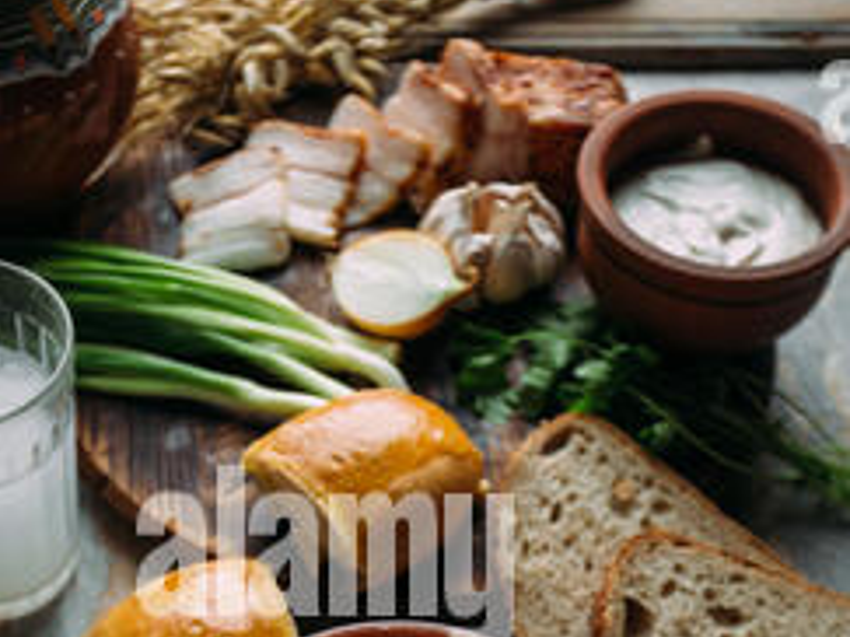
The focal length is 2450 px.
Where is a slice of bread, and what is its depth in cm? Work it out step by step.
Position in the image: (592, 523)
Opposite edges: (515, 561), (680, 477)
Size in the image = sqrt((680 - 515)^2 + (561 - 477)^2) = 185 px
True size ≈ 5.7 cm
Depth = focal length * true size / size in the image = 2450 * 5.7 / 185 = 75.5 cm
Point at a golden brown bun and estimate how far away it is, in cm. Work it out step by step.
Position in the image: (365, 460)
Opposite edges: (246, 467), (477, 453)
Size in the image = sqrt((477 - 246)^2 + (467 - 453)^2) = 231 px
True size ≈ 6.8 cm
Depth = focal length * true size / size in the image = 2450 * 6.8 / 231 = 72.1 cm
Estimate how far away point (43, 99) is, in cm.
77.1
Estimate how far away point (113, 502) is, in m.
0.767
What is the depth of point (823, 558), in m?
0.750
